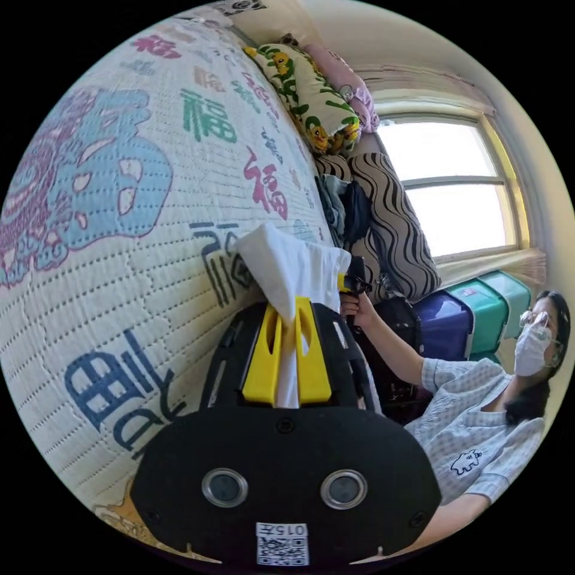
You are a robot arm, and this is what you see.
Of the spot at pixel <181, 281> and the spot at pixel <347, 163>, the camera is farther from the spot at pixel <347, 163>.
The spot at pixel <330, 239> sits 66.7 centimetres from the camera.
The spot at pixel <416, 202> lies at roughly 124.0 centimetres from the camera.
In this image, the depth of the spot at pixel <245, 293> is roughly 16.7 centimetres.
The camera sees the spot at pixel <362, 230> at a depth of 92.1 centimetres.
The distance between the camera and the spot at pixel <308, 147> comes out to 85.8 centimetres.
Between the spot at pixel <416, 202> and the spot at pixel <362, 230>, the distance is 102.5 centimetres.
